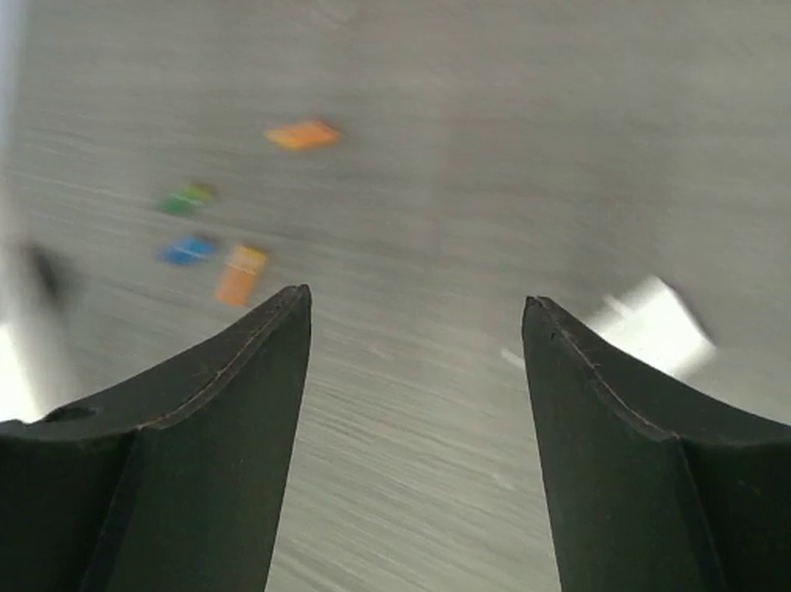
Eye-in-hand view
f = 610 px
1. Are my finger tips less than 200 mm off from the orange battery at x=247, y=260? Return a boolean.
false
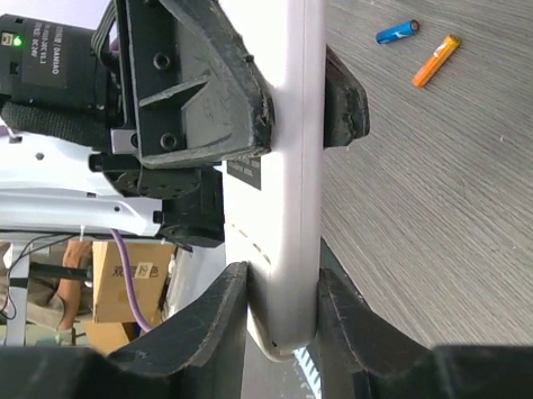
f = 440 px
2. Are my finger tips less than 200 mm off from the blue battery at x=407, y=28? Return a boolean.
false
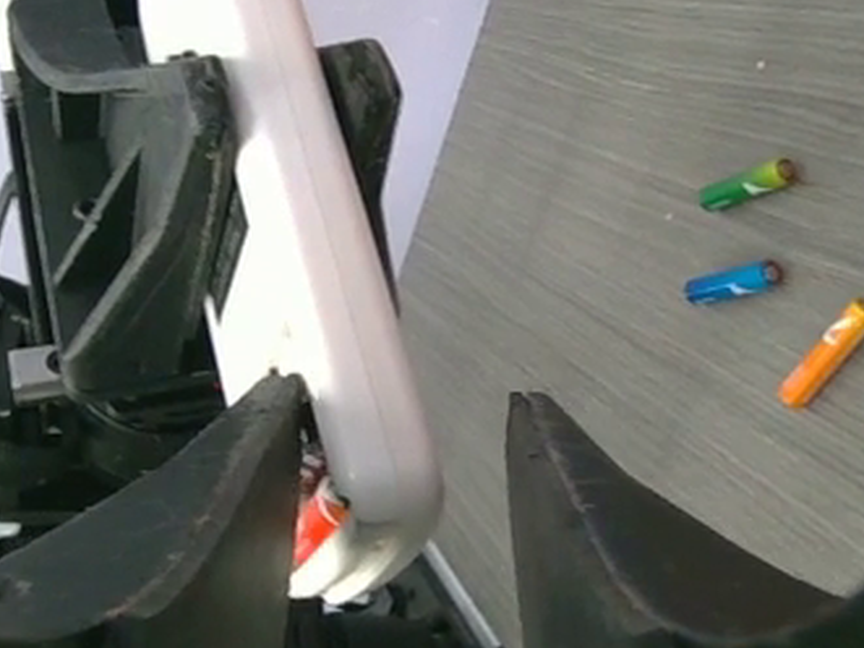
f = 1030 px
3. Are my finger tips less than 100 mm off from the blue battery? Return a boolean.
false
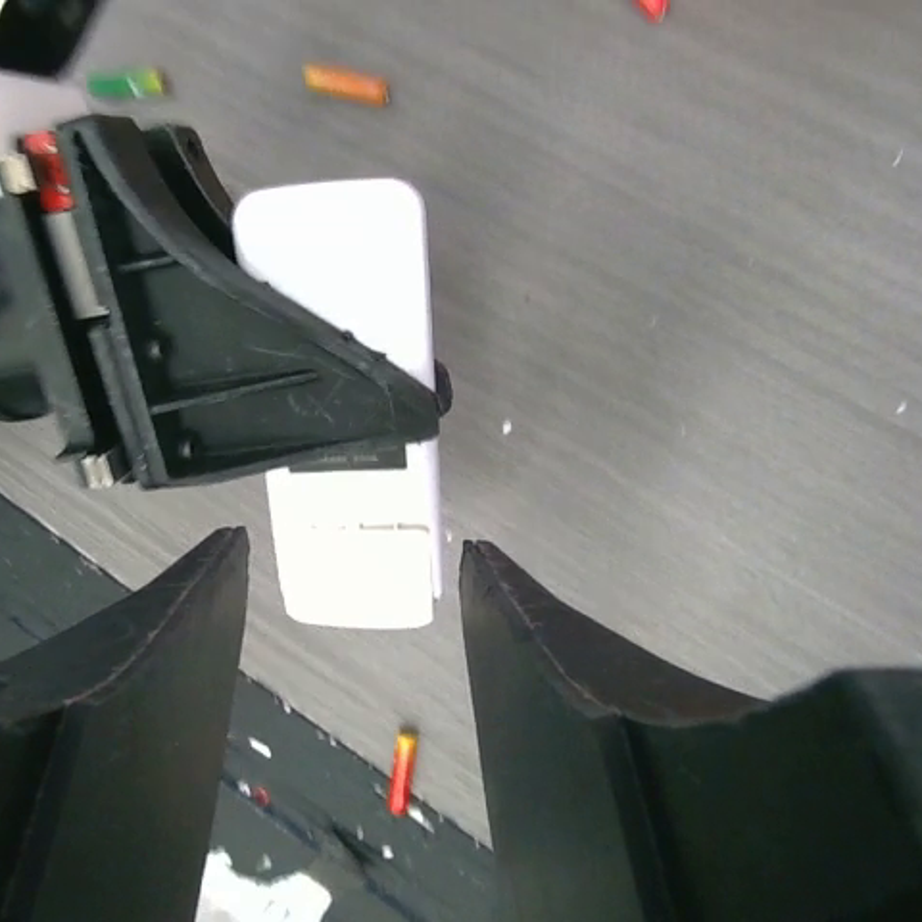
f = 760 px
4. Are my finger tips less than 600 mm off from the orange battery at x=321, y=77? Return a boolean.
true
